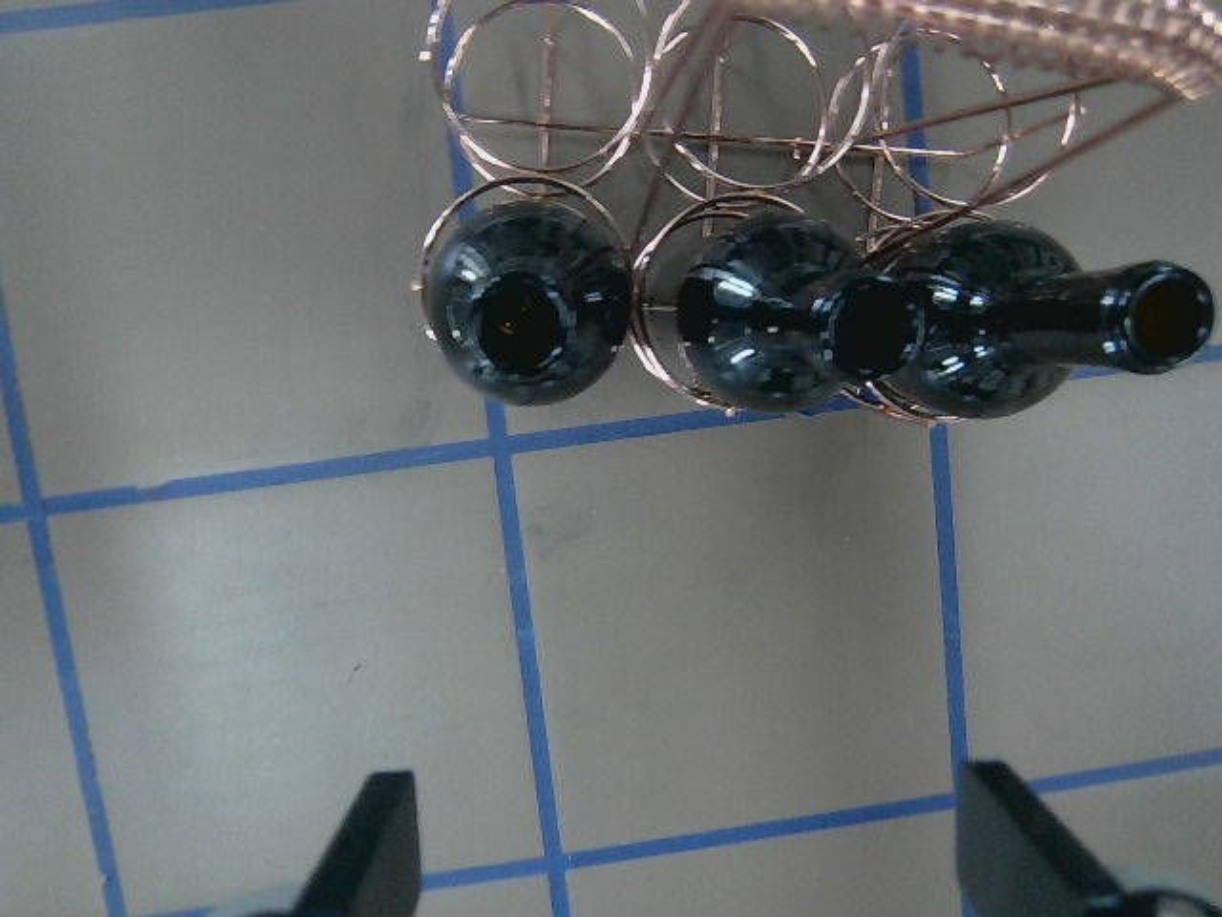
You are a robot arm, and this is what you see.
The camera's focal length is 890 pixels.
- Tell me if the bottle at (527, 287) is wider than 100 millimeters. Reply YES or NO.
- NO
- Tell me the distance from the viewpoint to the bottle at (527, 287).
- 0.223 meters
